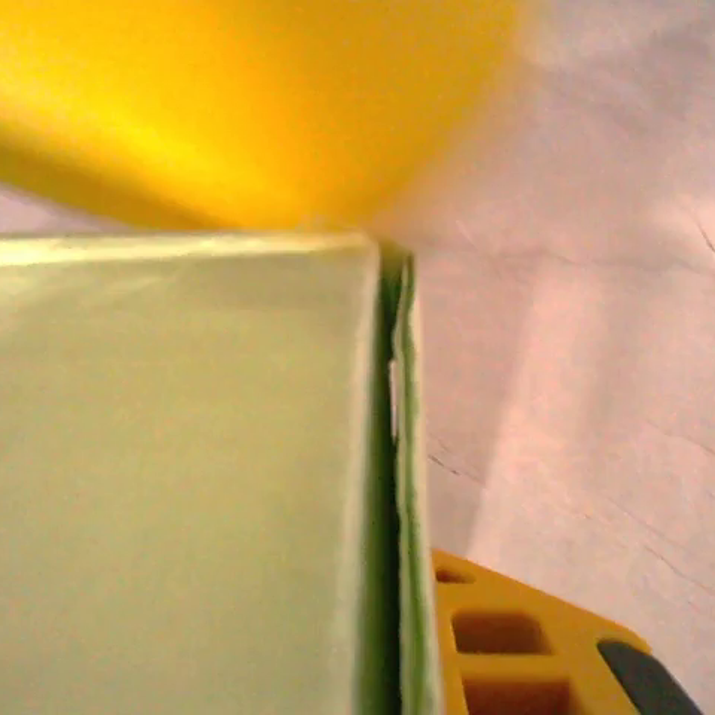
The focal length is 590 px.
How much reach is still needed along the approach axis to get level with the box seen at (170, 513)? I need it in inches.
About 0.8 in
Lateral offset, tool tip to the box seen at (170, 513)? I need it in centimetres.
Left: 4.3 cm
